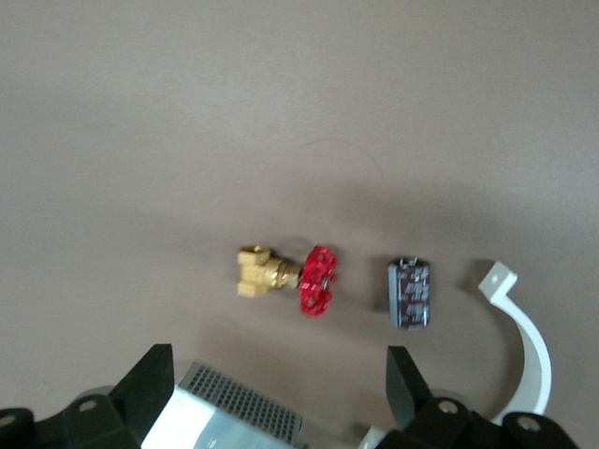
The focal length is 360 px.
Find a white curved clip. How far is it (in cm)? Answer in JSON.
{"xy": [531, 397], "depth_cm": 27.5}
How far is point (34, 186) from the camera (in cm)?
29.6
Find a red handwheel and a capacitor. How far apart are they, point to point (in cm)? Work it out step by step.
Red handwheel: pixel (316, 278), depth: about 24.7 cm
Capacitor: pixel (408, 271), depth: about 25.5 cm
Difference in the image plane: about 6.5 cm
Depth difference = 25.5 - 24.7 = 0.8 cm
Total distance = sqrt(difference in the image plane^2 + depth difference^2) = sqrt(6.5^2 + 0.8^2) = 6.5 cm
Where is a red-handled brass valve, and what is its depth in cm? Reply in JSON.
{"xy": [263, 271], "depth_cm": 26.8}
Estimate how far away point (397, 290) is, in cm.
26.0
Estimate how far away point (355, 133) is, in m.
0.265
